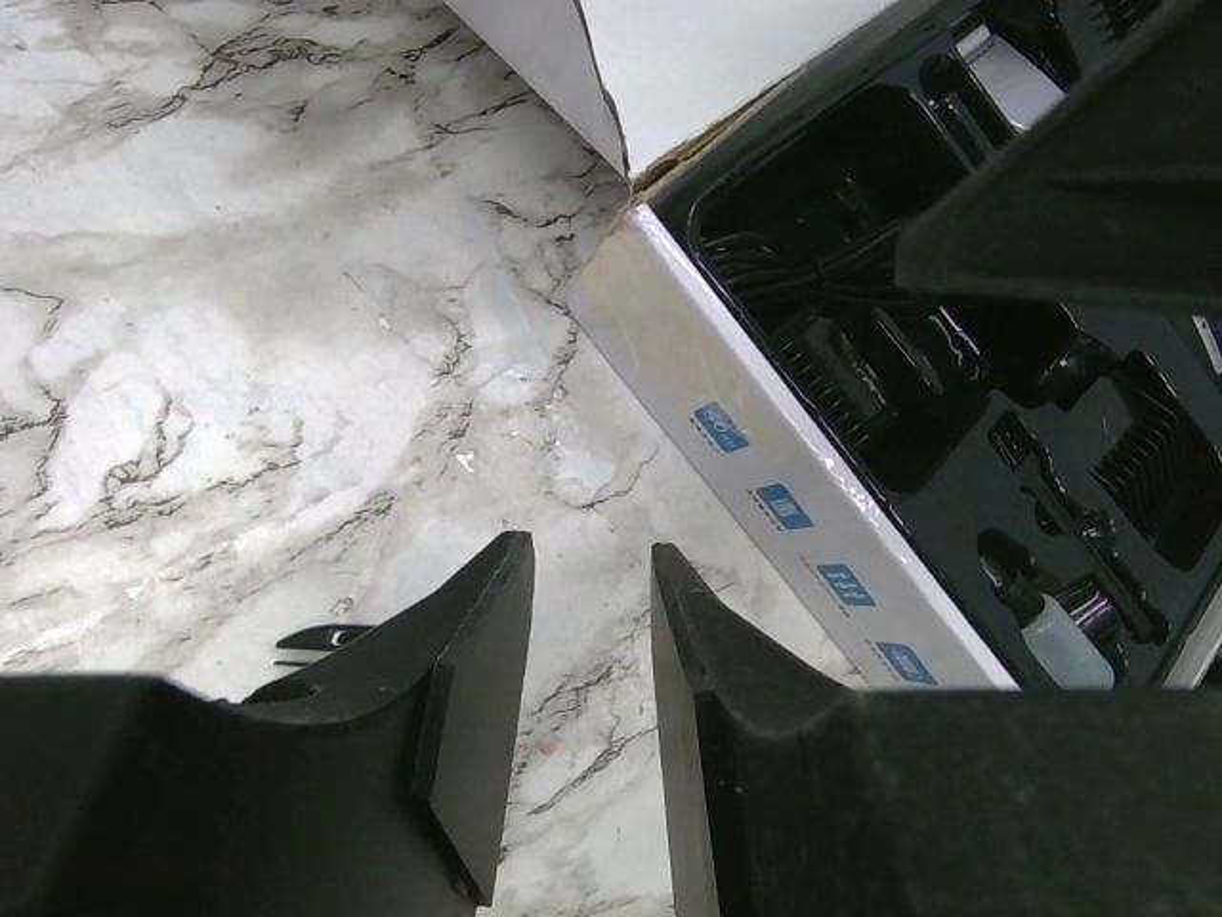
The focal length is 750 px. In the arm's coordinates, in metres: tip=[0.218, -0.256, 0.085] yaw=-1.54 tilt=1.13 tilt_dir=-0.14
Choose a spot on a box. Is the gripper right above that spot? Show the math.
Box: at (867, 428)
Where the gripper would land: (508, 584)
Offset right in the picture ≈ 0.084 m
Offset up in the picture ≈ 0.039 m
Picture right, in the arm's axes = (cos(yaw), sin(yaw)) = (cos(-1.54), sin(-1.54)) = (0.031, -1.000)
Picture up, in the arm's axes = (-sin(yaw), cos(yaw)) = (1.000, 0.031)
Move = offset right * picture right + offset up * picture up = 0.084 * (0.031, -1.000) + 0.039 * (1.000, 0.031) = (0.042, -0.083) m
Target = tip + move = (0.218, -0.256) + (0.042, -0.083) = (0.260, -0.339) m
Distance to move = sqrt(0.042^2 + (-0.083)^2) = 0.093 m
Lined up (within 0.02 m)? 0.093 >= 0.02, so no
